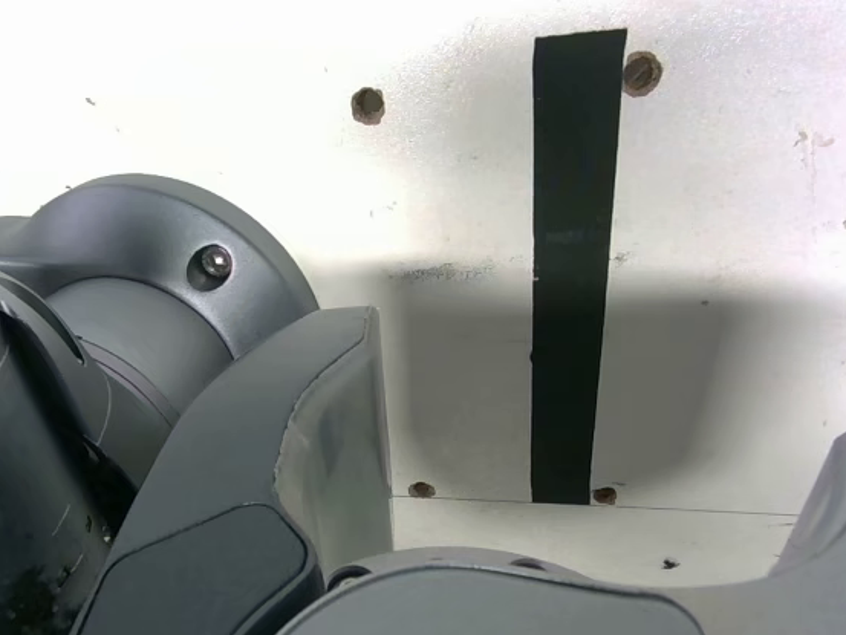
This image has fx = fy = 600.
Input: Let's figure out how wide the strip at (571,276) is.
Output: roughly 2.0 cm
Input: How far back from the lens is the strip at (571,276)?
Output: I'd estimate 16.6 cm.
